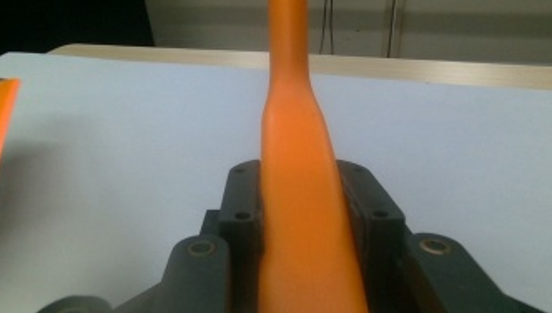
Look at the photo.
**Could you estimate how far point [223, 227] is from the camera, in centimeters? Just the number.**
7.8

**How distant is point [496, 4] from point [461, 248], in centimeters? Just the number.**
138.5

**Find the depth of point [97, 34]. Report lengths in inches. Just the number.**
41.8

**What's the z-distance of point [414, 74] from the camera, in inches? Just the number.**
15.3

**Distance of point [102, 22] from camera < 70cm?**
no

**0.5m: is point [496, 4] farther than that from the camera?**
yes

